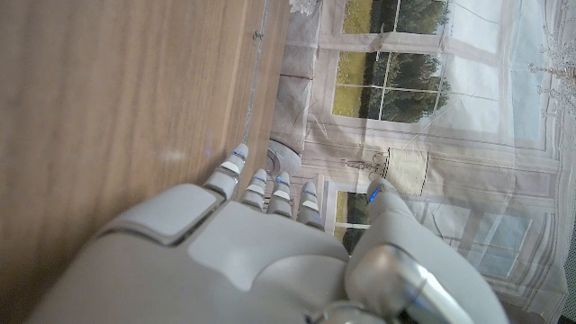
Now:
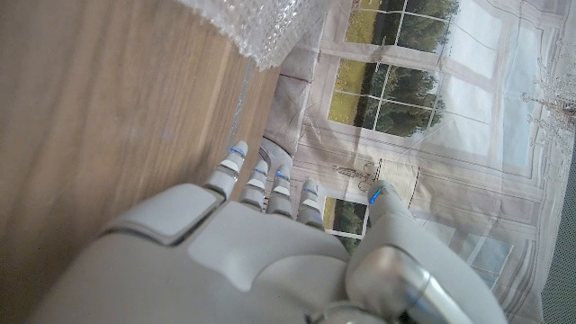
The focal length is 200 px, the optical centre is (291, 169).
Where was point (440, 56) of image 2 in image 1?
[441, 37]
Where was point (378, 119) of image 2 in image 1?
[383, 108]
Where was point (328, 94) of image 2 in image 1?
[331, 88]
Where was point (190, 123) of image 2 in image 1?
[210, 141]
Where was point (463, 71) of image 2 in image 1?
[466, 49]
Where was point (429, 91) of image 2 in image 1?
[433, 74]
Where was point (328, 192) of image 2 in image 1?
[339, 186]
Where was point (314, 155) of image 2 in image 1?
[322, 151]
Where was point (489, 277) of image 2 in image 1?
[508, 254]
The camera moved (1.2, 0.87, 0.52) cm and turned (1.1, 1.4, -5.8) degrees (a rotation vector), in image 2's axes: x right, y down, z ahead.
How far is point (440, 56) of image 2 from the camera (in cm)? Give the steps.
In image 1: (441, 37)
Lens distortion: small, but non-square pixels can throw off triangulation
Depth by eye ≈ 50.1 cm
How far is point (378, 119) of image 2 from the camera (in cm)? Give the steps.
In image 1: (383, 108)
Lens distortion: small
Corrected for the turn = (383, 108) rotated by (-1.1, -1.4, 5.8) degrees = (382, 122)
Shift in x = 382 - 378 = 4 px, too small to triangulate
Depth by eye ≈ 53.5 cm
